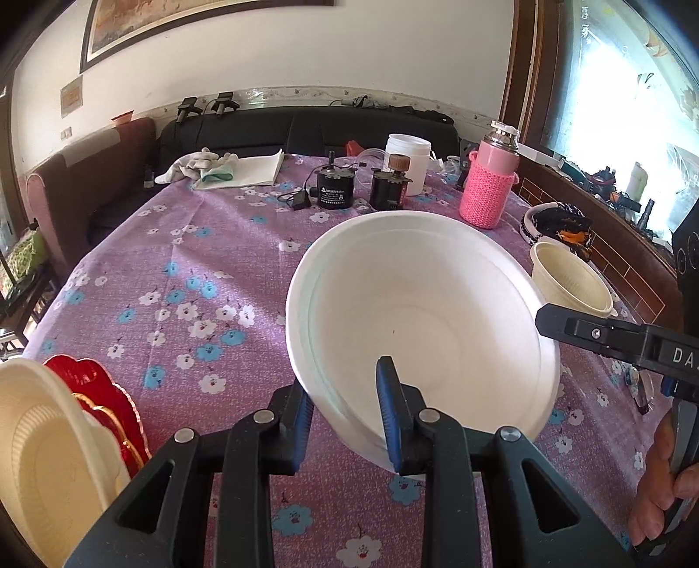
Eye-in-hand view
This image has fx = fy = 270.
Point 436,219 farther than point 324,396 by (cm)?
Answer:
7.0 cm
Is point 564,344 nearer to the camera than point 189,209, or the other way round?
Answer:
Point 564,344
Of point 449,393 and point 296,323, which sits deeper in the scene?
Answer:
Point 449,393
depth of point 189,407
(Unit: cm)
Answer:
15.7 cm
In three-dimensional space, how far apart are point 449,393 and point 296,323 (cm)?
Answer:
10.9 cm
